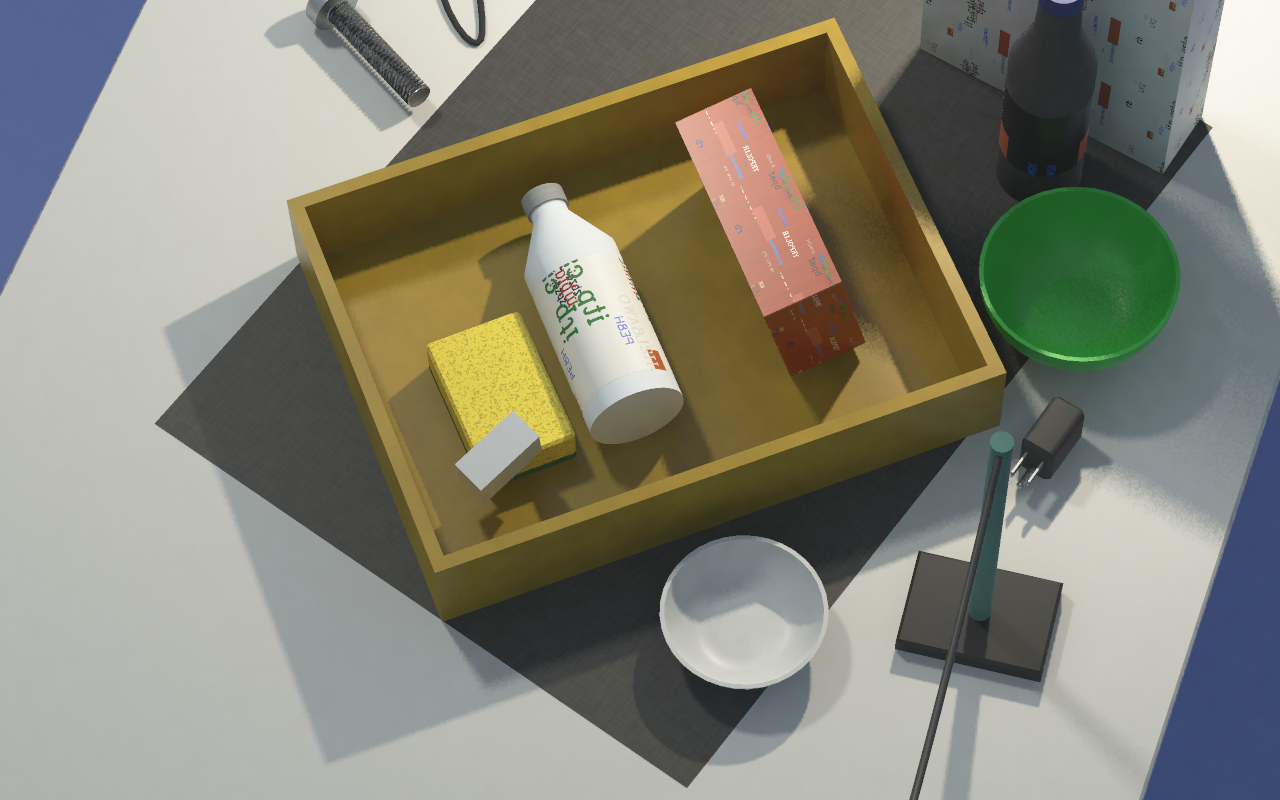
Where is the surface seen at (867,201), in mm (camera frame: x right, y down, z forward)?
(158, -138, 2813)

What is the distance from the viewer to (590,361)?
2.688 m

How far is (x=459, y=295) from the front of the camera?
278.4 cm

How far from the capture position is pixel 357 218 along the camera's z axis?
277.3 centimetres

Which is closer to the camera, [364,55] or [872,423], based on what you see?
[872,423]

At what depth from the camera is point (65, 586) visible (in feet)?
8.822

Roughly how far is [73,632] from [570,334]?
0.384 metres

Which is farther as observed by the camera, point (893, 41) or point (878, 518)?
point (893, 41)

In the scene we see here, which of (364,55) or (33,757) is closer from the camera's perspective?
(33,757)

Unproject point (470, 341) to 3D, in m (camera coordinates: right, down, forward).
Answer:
(-0.114, -0.039, 2.730)

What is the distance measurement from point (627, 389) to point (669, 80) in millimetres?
239

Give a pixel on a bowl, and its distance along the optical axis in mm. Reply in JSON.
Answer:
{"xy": [1079, 278], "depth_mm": 2780}

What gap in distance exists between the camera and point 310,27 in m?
2.893

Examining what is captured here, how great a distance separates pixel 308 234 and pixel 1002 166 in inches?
18.99

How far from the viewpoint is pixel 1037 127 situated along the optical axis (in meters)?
2.723

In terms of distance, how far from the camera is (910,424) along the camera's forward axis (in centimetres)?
267.9

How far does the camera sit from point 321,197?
8.985 feet

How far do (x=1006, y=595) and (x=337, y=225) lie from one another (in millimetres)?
525
